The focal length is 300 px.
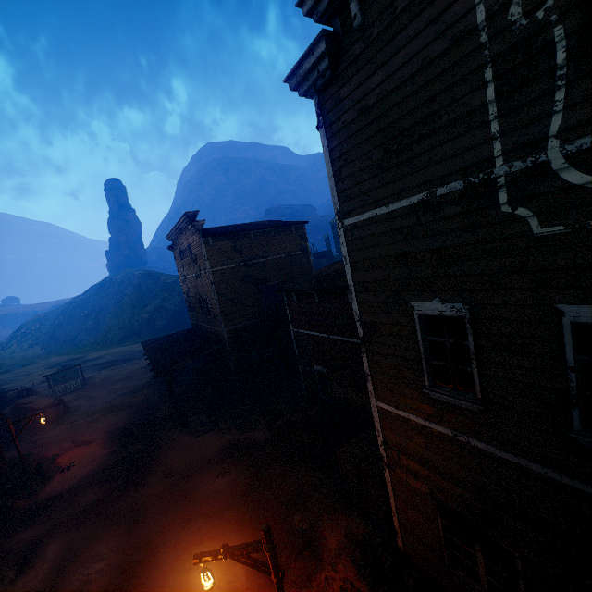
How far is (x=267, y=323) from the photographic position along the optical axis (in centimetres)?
2045

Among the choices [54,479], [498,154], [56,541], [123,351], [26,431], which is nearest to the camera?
[498,154]

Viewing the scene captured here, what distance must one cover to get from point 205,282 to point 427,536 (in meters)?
17.4

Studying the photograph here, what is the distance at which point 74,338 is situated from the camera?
65688mm

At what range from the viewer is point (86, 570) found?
9734mm

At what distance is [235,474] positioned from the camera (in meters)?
12.9

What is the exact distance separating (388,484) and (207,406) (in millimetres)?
14463

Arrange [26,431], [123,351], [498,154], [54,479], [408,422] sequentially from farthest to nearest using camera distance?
[123,351] → [26,431] → [54,479] → [408,422] → [498,154]

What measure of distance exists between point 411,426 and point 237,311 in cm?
1541

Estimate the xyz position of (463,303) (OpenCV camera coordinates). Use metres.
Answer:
(2.47, 0.12, 4.36)

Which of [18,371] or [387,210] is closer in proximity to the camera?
[387,210]

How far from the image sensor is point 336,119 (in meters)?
5.62

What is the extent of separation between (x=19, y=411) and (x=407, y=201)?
3164 cm

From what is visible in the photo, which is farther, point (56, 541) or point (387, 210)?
point (56, 541)

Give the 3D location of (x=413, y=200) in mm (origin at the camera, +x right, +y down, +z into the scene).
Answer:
(1854, -1505, 4652)

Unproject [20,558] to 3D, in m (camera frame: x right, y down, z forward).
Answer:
(-10.04, 9.57, 10.80)

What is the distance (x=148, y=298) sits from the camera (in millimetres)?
61969

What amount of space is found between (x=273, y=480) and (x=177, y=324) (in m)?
50.1

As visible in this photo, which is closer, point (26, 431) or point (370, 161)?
point (370, 161)

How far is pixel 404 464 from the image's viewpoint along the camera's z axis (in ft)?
20.8

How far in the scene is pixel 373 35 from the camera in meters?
4.58

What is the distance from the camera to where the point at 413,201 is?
15.3 ft

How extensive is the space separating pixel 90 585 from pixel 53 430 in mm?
17084
